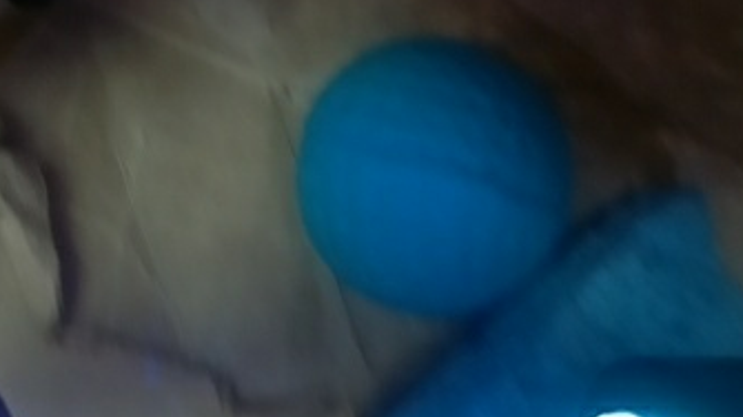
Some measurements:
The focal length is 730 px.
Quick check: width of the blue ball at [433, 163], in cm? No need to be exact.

4

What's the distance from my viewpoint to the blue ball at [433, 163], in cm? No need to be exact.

10

